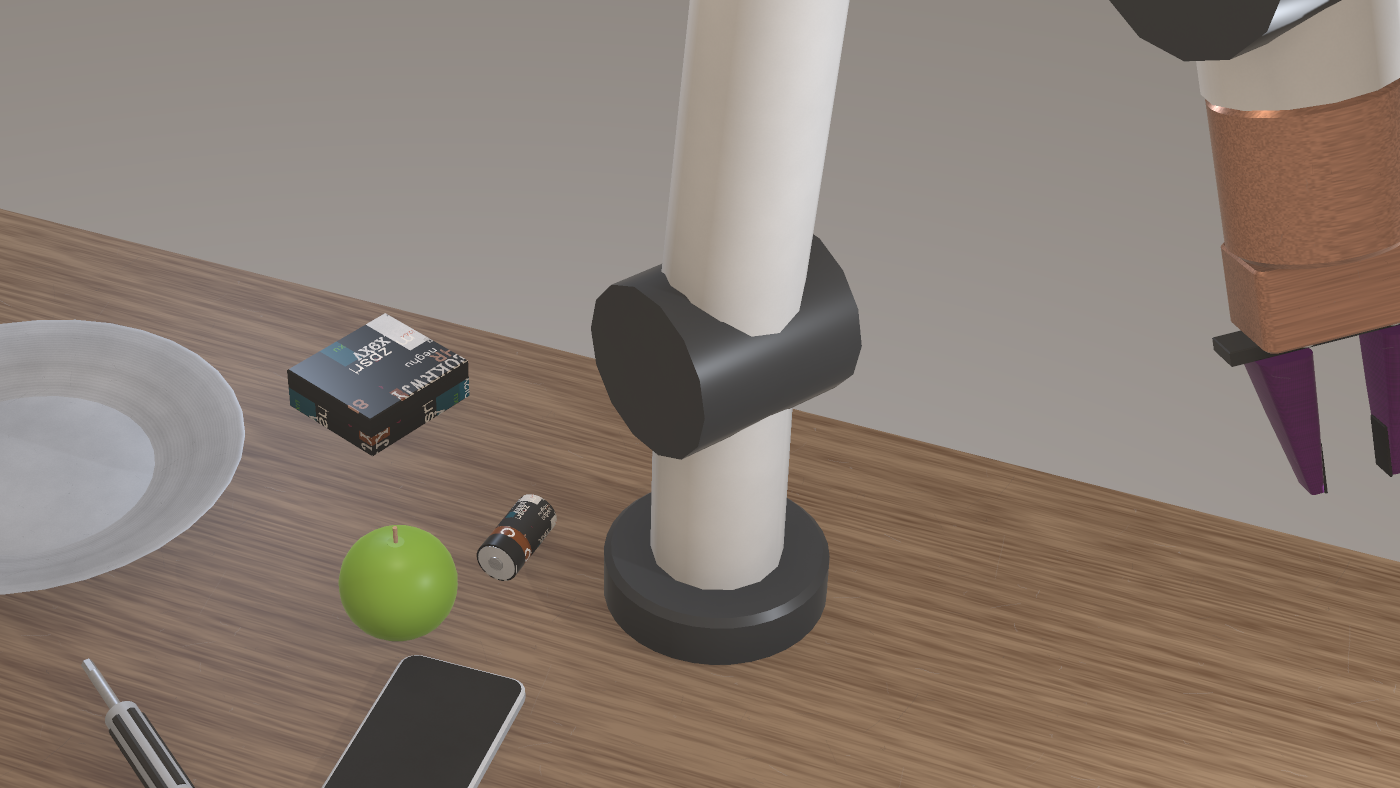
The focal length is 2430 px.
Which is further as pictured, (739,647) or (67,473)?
(67,473)

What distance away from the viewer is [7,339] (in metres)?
1.527

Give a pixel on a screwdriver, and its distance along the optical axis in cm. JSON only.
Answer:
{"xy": [138, 738], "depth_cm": 125.7}

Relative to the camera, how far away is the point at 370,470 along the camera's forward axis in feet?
4.806

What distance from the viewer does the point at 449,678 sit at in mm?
1313

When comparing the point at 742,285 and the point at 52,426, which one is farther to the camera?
the point at 52,426

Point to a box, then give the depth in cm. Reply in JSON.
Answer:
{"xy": [378, 383], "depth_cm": 148.6}

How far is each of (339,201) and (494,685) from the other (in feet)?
6.608

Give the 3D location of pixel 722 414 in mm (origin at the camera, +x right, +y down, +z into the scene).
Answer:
(11, 10, 1229)

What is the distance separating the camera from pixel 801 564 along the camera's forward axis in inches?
53.34

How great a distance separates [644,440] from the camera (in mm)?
1279

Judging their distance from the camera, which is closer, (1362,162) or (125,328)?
(1362,162)

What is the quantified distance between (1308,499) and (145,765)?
6.061ft

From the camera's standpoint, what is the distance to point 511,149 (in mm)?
3362

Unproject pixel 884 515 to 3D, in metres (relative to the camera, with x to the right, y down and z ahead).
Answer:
(0.110, 0.072, 1.445)

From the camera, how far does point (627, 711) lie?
1309 millimetres

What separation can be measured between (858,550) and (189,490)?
39.2 centimetres

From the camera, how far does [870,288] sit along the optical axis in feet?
10.233

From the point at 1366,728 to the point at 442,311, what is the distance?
188.9cm
